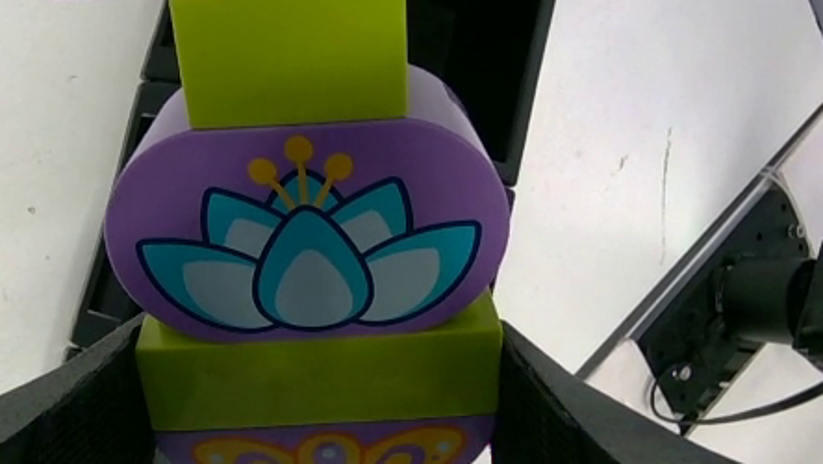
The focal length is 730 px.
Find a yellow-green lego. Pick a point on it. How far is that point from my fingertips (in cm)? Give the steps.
Where the fingertips would meet: at (326, 328), depth ~ 14.9 cm
Yellow-green lego: at (438, 372), depth ~ 12.7 cm
Ahead = object depth - fingertip depth = 12.7 - 14.9 = -2.2 cm
Right of the fingertips ~ 2.0 cm
Down from the fingertips ~ 0.5 cm
Total distance = sqrt(ahead**2 + right**2 + down**2) = sqrt((-2.2)**2 + 2.0**2 + 0.5**2) = 3.0 cm
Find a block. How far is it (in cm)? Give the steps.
Pixel: (286, 56)
Opposite edges: (180, 62), (405, 50)
Size in the image = sqrt((405 - 180)**2 + (62 - 50)**2) = 225 px
Real size ~ 3.2 cm
Depth = focal length * real size / size in the image = 730 * 3.2 / 225 = 10.4 cm
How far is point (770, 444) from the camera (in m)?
0.59
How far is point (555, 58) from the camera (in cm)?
47.6
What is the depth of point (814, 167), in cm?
60.0
